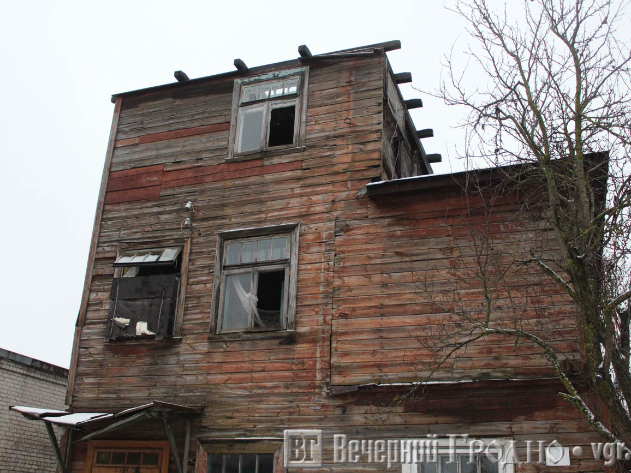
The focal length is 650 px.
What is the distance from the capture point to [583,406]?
6601 millimetres

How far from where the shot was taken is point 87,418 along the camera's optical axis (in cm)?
1012

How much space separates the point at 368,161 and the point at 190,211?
3249mm

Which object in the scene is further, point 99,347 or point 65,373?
point 65,373

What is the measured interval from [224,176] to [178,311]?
8.21 feet

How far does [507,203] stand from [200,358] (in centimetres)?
527

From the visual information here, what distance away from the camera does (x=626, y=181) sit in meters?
6.76

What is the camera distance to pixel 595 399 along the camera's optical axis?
8159 mm

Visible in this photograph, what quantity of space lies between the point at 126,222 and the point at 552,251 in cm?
737

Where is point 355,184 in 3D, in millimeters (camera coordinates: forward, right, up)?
(10496, 646, 844)

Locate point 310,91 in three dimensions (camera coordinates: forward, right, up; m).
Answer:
(11.65, -0.08, 2.58)

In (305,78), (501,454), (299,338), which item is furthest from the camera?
(305,78)

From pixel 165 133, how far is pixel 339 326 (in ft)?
17.5

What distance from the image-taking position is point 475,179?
921 centimetres

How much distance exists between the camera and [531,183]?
9076mm

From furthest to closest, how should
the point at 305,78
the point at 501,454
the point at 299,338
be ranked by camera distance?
the point at 305,78 > the point at 299,338 > the point at 501,454

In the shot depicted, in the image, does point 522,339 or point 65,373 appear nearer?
point 522,339

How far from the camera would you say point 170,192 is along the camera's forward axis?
11805mm

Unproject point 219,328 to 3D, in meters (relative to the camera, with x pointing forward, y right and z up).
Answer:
(10.43, -1.54, -1.46)

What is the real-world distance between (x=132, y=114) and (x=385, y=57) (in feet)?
16.8

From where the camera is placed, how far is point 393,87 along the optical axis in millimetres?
12335

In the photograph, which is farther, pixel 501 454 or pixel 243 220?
pixel 243 220

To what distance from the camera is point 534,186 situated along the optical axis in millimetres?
9232
